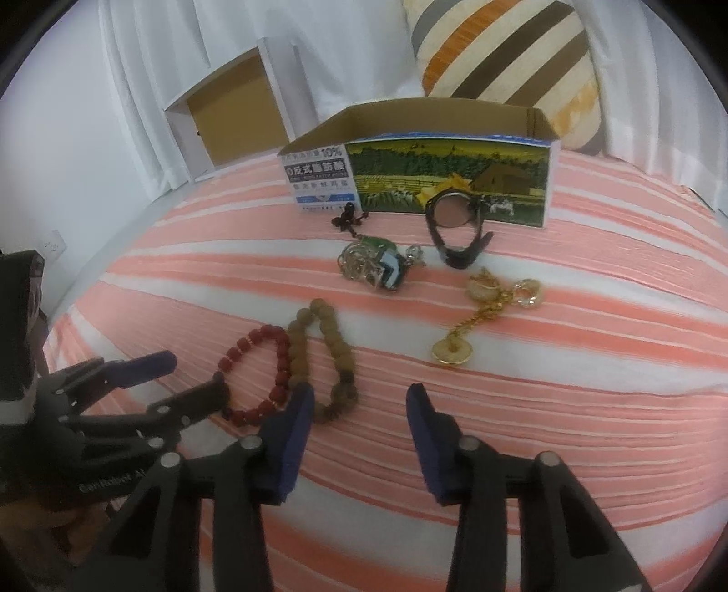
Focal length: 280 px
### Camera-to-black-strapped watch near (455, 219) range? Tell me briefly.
Somewhere near 230 mm.

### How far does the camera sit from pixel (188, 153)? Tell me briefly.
Pixel (188, 153) sits about 699 mm away.

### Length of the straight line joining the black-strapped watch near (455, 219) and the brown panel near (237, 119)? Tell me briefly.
Approximately 774 mm.

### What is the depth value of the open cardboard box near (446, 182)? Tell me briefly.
Somewhere near 221 mm.

